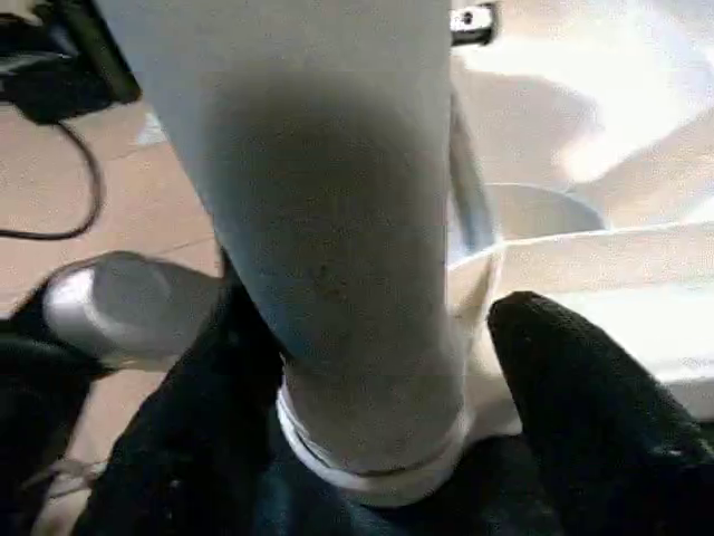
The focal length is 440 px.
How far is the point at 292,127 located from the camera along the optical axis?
52mm

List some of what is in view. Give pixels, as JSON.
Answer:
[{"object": "leg", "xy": [325, 225]}]

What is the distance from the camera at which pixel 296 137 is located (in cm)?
5.3
